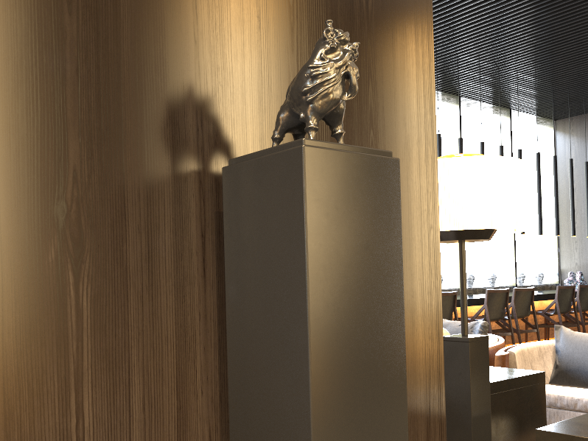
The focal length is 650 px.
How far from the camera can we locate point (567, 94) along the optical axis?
1116 cm

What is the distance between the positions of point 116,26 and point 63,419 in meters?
0.70

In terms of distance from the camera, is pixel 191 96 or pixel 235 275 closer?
pixel 235 275

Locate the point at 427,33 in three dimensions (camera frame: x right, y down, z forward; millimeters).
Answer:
(355, -496, 1802)

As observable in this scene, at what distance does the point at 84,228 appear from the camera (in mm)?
1125

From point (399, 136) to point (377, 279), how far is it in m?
0.62

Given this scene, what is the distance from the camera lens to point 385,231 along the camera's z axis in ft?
3.92

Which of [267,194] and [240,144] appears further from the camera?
[240,144]

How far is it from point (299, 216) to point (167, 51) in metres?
0.45

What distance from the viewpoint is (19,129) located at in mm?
1071

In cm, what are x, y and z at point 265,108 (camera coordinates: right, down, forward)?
(-6, -24, 142)

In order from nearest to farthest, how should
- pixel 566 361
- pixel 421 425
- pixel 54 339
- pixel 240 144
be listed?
pixel 54 339 < pixel 240 144 < pixel 421 425 < pixel 566 361

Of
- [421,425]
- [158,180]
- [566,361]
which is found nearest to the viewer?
[158,180]

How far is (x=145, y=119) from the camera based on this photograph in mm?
1225

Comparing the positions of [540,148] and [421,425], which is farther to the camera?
[540,148]

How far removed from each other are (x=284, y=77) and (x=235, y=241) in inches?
16.9

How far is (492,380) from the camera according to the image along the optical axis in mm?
2850

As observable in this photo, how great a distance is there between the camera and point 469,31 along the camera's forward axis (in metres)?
8.23

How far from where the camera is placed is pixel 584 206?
40.7ft

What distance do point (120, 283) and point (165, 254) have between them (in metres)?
0.11

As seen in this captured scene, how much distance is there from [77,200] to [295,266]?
0.39 meters

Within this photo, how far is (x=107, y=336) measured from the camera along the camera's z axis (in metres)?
1.13

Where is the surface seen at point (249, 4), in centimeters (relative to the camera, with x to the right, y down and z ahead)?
(-9, -45, 141)
